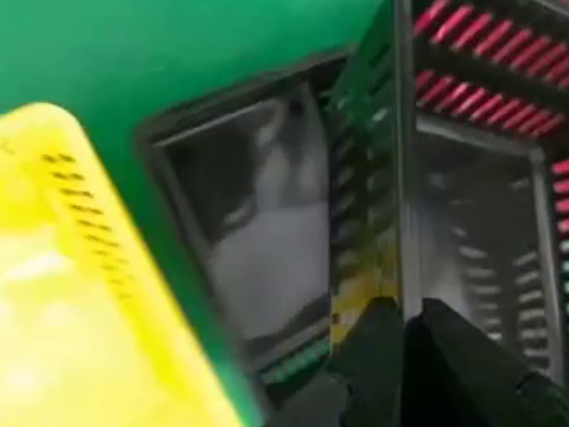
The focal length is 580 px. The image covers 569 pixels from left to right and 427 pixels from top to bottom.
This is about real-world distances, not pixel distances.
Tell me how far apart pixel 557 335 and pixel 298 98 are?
0.542ft

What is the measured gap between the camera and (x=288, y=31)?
11.34 inches

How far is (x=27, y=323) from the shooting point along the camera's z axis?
0.802 feet

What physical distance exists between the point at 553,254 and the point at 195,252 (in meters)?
0.155

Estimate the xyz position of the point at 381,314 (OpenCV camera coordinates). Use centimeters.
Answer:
(1.6, 1.7, 9.5)

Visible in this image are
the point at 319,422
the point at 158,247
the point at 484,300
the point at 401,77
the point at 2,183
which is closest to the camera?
the point at 319,422

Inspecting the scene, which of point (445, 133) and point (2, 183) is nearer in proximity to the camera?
point (445, 133)

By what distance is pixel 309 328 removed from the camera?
0.305 meters

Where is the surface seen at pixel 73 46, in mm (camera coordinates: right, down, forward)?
(-86, -68, 248)

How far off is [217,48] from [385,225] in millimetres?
185

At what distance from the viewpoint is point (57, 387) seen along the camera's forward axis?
25.2 centimetres

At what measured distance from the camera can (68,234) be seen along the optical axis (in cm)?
24.6

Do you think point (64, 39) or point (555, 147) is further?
point (64, 39)

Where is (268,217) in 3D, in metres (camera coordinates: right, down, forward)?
(-0.007, 0.002, 0.288)

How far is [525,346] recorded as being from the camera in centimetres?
17.6

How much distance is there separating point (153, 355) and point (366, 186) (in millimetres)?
161

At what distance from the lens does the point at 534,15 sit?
14.2 centimetres

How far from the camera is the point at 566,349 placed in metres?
0.179

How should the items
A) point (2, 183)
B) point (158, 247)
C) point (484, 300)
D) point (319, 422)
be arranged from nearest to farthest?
point (319, 422) < point (484, 300) < point (2, 183) < point (158, 247)

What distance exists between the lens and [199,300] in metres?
0.276

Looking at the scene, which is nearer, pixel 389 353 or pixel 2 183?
pixel 389 353

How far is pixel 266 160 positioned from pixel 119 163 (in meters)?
0.067

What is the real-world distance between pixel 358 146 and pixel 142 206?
0.503 feet
